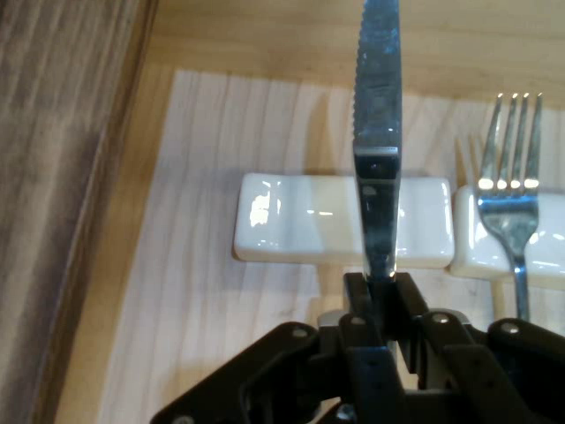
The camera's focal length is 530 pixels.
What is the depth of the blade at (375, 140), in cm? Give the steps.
True span: about 1.2 cm
Edges: (354, 140), (401, 140)
Span in the image = 401 - 354 = 47 px
Depth = focal length * true span / span in the image = 530 * 1.2 / 47 = 13.5 cm
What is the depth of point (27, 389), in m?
0.160
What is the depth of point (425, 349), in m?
0.131
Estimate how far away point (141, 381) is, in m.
0.264
